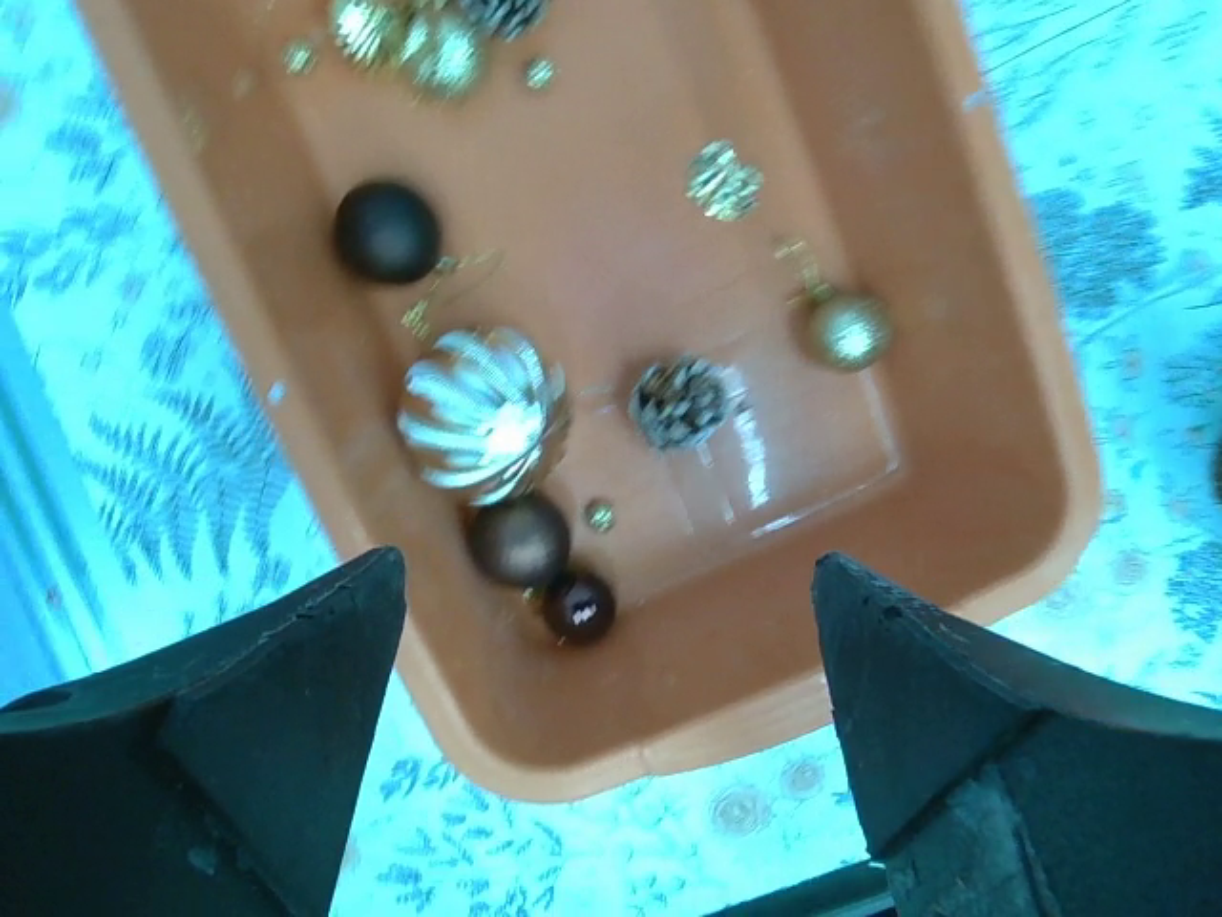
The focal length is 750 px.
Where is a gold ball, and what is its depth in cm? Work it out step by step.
Position in the image: (850, 329)
Edges: (810, 344), (888, 318)
Span in pixels = √((888 - 810)² + (344 - 318)²) = 82 px
Physical span ≈ 3.7 cm
Depth = focal length · physical span / span in pixels = 750 · 3.7 / 82 = 33.8 cm
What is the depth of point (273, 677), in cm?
9.1
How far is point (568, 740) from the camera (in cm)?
30.1
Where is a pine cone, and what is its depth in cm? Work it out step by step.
Position in the image: (680, 402)
Edges: (633, 417), (727, 391)
Span in pixels = √((727 - 633)² + (417 - 391)²) = 98 px
Physical span ≈ 4.5 cm
Depth = focal length · physical span / span in pixels = 750 · 4.5 / 98 = 34.4 cm
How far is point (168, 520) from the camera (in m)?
0.37
